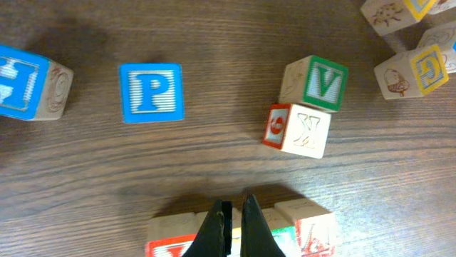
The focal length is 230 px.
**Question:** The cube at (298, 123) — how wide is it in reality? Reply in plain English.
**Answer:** Roughly 40 millimeters.

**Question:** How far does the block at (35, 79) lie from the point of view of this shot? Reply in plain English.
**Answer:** 107 millimeters or so.

